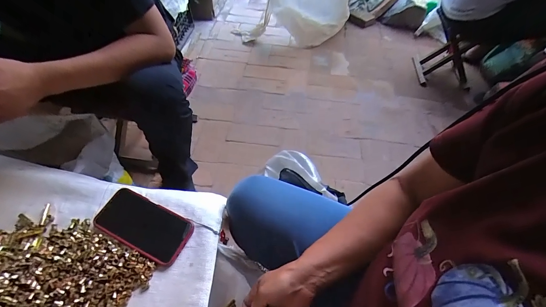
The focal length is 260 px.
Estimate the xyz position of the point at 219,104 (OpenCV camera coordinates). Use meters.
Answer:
(-0.248, -0.231, 1.233)

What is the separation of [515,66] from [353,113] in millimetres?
722

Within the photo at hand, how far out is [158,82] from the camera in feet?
1.770

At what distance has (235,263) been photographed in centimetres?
54.2

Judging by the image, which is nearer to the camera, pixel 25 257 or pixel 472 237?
pixel 472 237

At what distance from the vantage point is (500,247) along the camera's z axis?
184 mm

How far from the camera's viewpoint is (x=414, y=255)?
0.239 metres

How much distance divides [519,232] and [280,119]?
1055 millimetres

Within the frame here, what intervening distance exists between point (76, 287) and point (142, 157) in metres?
0.731

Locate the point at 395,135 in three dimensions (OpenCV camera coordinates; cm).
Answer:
(53.9, -8.1, 115.5)

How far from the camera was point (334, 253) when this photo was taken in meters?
0.387

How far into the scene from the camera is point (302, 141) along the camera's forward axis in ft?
3.745

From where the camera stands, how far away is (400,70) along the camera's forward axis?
1.423 metres

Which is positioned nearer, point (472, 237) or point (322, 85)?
point (472, 237)

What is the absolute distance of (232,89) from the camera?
4.273ft

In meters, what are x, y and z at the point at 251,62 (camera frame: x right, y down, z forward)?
(-0.112, -0.480, 1.395)

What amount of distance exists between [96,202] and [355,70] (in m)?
1.341

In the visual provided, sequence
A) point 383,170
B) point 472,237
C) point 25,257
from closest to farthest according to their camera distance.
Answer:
point 472,237 → point 25,257 → point 383,170

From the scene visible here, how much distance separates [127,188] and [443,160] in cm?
49.7

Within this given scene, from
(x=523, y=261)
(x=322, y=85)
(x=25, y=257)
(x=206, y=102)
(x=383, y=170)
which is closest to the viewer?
(x=523, y=261)

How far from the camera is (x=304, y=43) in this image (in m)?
1.550

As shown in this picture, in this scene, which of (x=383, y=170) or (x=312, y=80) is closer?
(x=383, y=170)

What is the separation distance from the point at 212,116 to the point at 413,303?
1.066m
